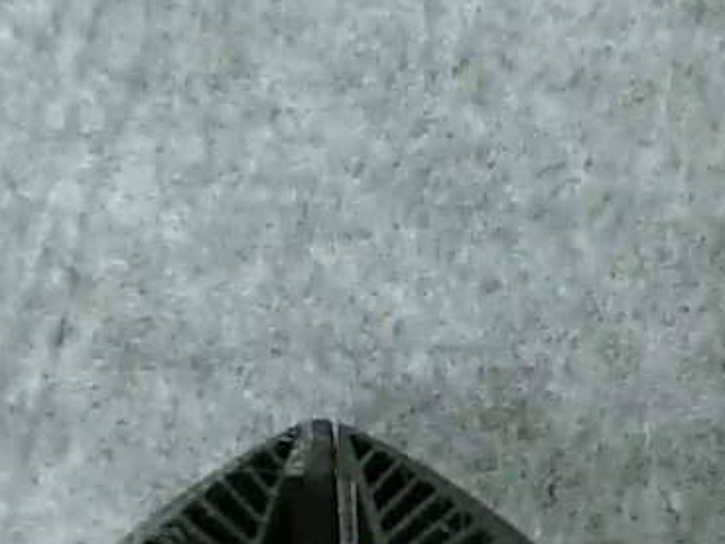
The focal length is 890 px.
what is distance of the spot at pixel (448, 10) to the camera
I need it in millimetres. 140
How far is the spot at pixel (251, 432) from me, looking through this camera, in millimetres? 134
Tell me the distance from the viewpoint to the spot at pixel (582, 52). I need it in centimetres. 13.8
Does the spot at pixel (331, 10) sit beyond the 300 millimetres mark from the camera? no
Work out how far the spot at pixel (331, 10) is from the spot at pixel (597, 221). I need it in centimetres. 5.2
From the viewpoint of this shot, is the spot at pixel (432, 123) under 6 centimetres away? no
